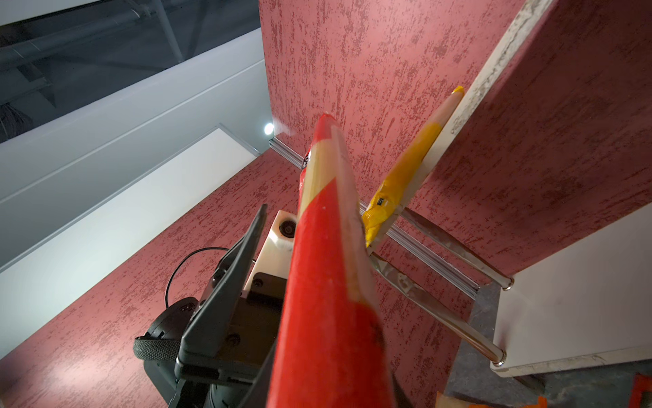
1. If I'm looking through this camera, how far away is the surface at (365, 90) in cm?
It's about 58.4 cm away.
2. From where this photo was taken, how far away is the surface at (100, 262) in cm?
Estimated at 74.4 cm.
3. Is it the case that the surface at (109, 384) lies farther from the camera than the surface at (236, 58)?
no
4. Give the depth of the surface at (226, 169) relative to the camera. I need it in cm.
It's about 96.8 cm away.
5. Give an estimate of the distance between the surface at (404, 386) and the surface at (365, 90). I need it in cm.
Somewhere around 75.7 cm.
